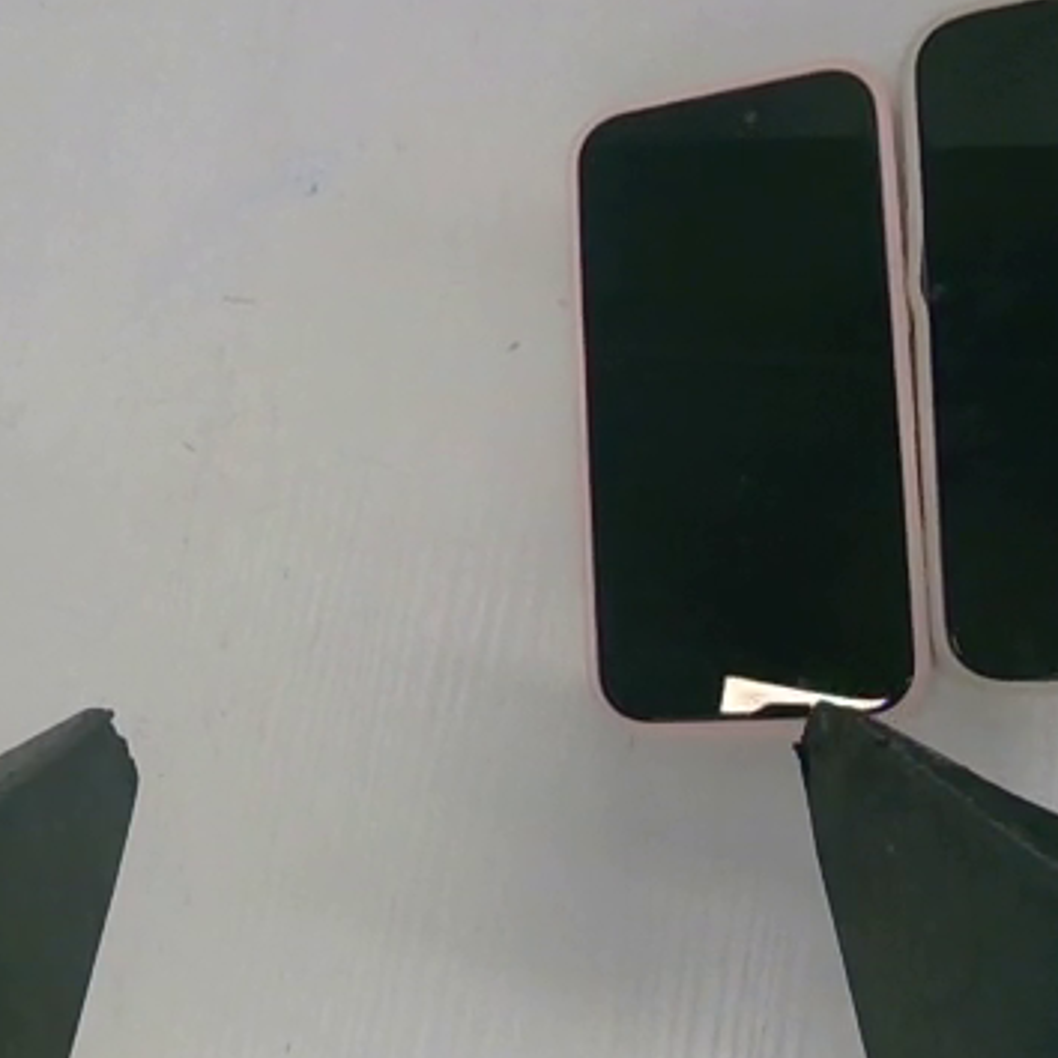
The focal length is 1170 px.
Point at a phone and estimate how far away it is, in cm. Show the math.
Location: (745, 303)
Edges: (735, 92), (763, 719)
Size in the image = √((763 − 735)² + (719 − 92)²) = 628 px
Actual size ≈ 14.8 cm
Depth = focal length × actual size / size in the image = 1170 × 14.8 / 628 = 27.6 cm
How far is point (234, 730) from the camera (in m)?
0.314
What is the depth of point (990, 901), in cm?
9.6
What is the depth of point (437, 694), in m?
0.293
